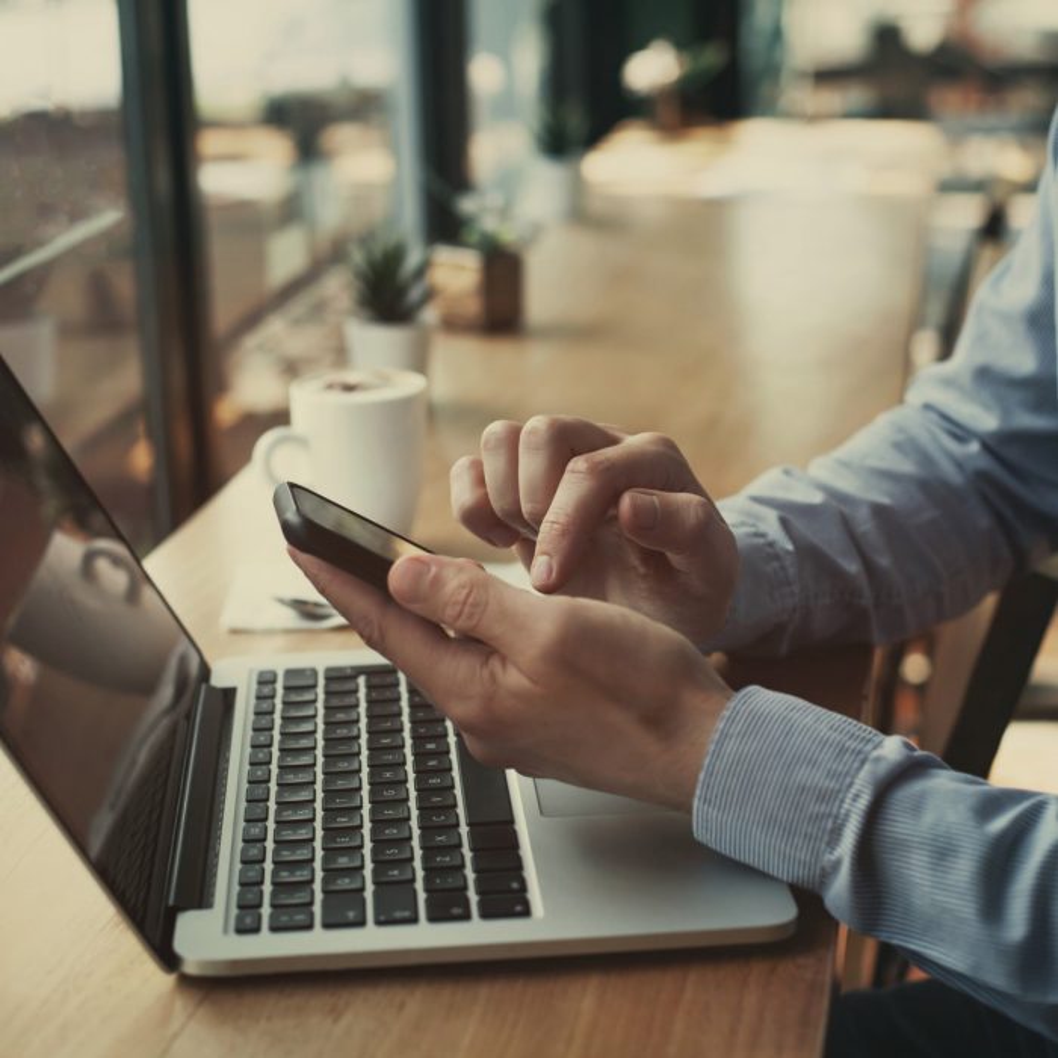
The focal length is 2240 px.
far object the black smartphone seen at (340, 534) vs the white plant pot seen at (386, 345):
The white plant pot
depth reading for the white ceramic coffee cup:
60 inches
the laptop key seen at (482, 789) camera distance:
45 inches
closest to lens, the spot at (15, 186) or the spot at (365, 897):
The spot at (365, 897)
viewer distance to the shirt cuff seen at (779, 783):
42 inches
distance from camera to the laptop keyboard:
44 inches
measured distance the white ceramic coffee cup seen at (355, 440) to the white plant pot seen at (386, 345):
17 inches
the spot at (342, 535) depth estimate:
42 inches
